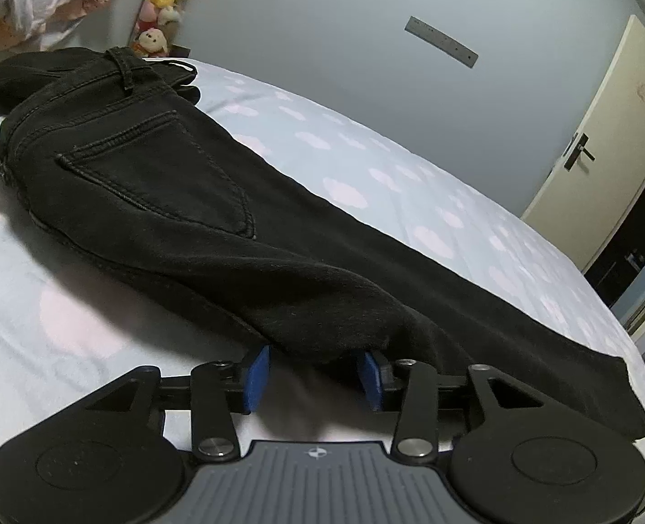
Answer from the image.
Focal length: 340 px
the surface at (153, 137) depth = 0.21 m
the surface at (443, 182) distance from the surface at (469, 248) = 0.38 m
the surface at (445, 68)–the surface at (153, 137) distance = 1.75 m
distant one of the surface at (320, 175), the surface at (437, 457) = The surface at (320, 175)
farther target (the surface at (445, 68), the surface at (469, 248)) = The surface at (445, 68)
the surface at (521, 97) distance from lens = 1.48 m
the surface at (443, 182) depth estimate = 0.85 m
